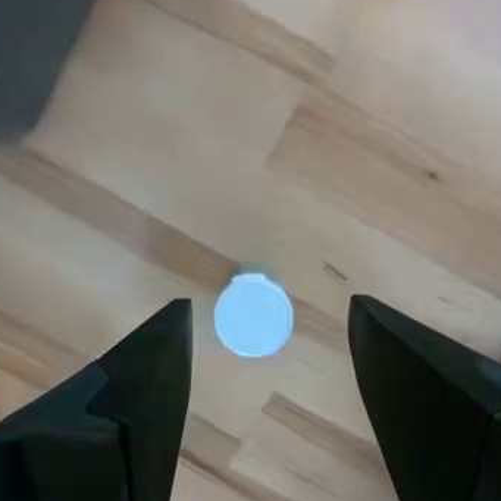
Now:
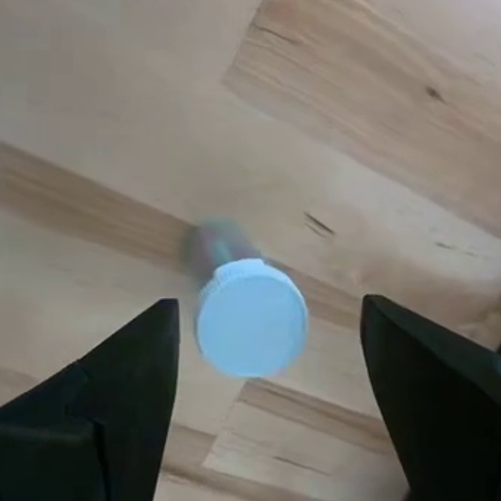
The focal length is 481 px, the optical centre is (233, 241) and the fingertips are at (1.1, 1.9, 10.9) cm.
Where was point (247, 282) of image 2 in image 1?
[249, 288]
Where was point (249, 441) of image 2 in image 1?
[269, 451]
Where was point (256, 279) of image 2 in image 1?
[258, 283]
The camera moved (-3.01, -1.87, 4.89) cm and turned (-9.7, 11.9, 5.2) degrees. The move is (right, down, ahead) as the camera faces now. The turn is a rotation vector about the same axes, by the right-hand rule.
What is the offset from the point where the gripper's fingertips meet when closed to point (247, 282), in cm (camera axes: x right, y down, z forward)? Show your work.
Same point in image 1: (249, 288)
Lens distortion: small
With the camera's turn undone = (249, 288) rotated by (9.7, -11.9, -5.2) degrees = (149, 209)
Disparity in x = 149 - 247 = -98 px
Pixels from centre = 149 - 233 = -84 px
Depth = (focal length · move right - pixels from centre · move ahead) / disparity = (481 · (-3.01) - (-84) · 4.89) / (-98) = (-1447.81 - (-410.76)) / (-98) = -1037.05 / (-98) = 10.6 cm
Right of the camera = (x - centre x) · depth / focal length = (247 - 233) · 10.6 / 481 = 0.3 cm
Down from the camera = (y - centre y) · depth / focal length = (282 - 241) · 10.6 / 481 = 0.9 cm
From the fingertips = (right, down, depth) - fingertips = (0.3, 0.9, 10.6) - (1.1, 1.9, 10.9) = (-0.8, -1.0, -0.3) cm
Is that point where the fingertips would close? yes
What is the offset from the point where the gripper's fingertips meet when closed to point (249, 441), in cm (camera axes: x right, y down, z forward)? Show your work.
Same point in image 1: (269, 451)
Lens distortion: small
With the camera's turn undone = (269, 451) rotated by (9.7, -11.9, -5.2) degrees = (184, 361)
Disparity in y = 361 - 441 = -80 px
Pixels from centre = 361 - 241 = 120 px
Depth = (focal length · move down - pixels from centre · move ahead) / disparity = (481 · (-1.87) - 120 · 4.89) / (-80) = (-899.47 - 586.8) / (-80) = -1486.27 / (-80) = 18.6 cm
Right of the camera = (x - centre x) · depth / focal length = (249 - 233) · 18.6 / 481 = 0.6 cm
Down from the camera = (y - centre y) · depth / focal length = (441 - 241) · 18.6 / 481 = 7.7 cm
From the fingertips = (right, down, depth) - fingertips = (0.6, 7.7, 18.6) - (1.1, 1.9, 10.9) = (-0.5, 5.8, 7.7) cm
Is that point where the fingertips would close? no
